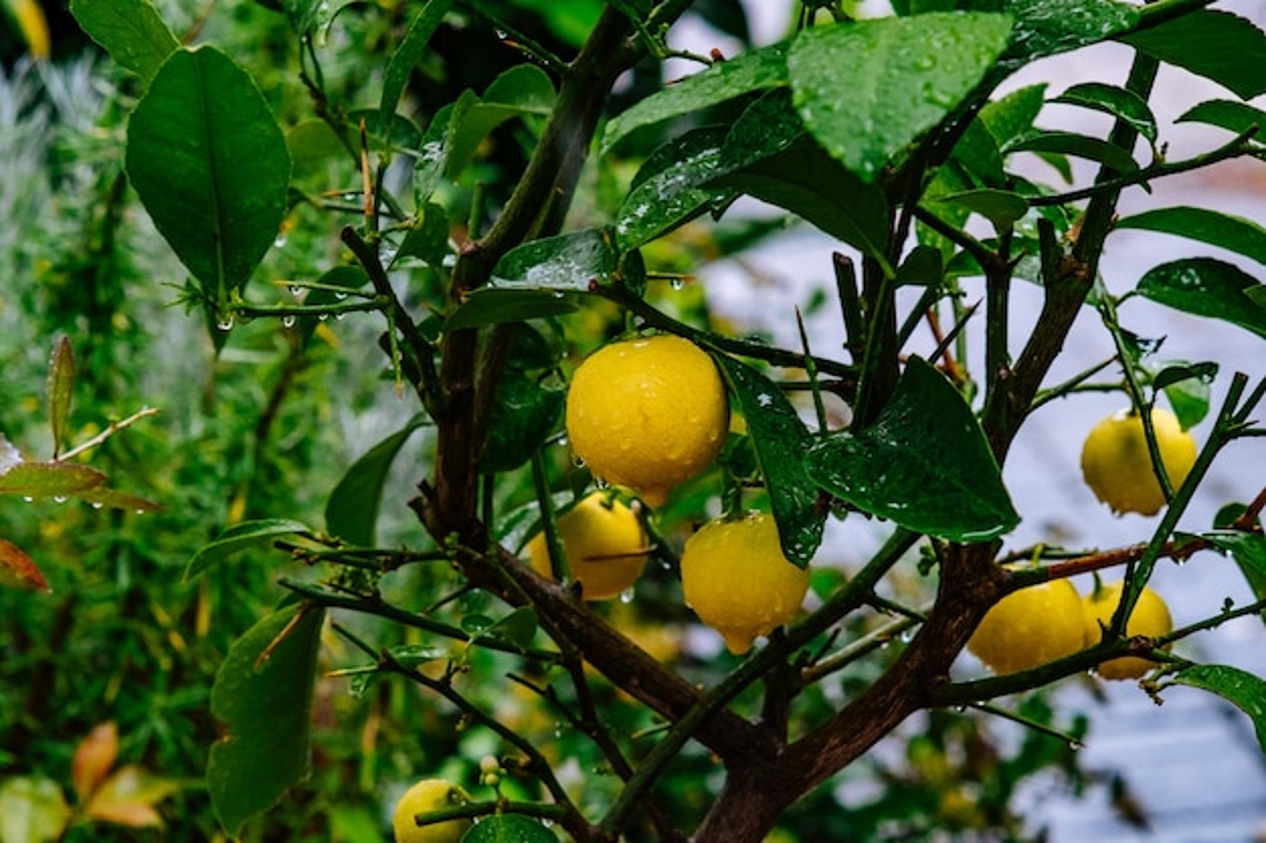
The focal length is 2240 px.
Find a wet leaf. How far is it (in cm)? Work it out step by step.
Location: (209, 170)
Opposite edges: (191, 51), (221, 342)
Span in the image = sqrt((221 - 191)^2 + (342 - 51)^2) = 293 px
Physical span: about 10.8 cm
Distance from the camera = focal length * physical span / span in the image = 2240 * 10.8 / 293 = 82.6 cm
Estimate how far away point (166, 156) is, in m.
0.823
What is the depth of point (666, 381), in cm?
81.0
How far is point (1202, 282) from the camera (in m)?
0.929
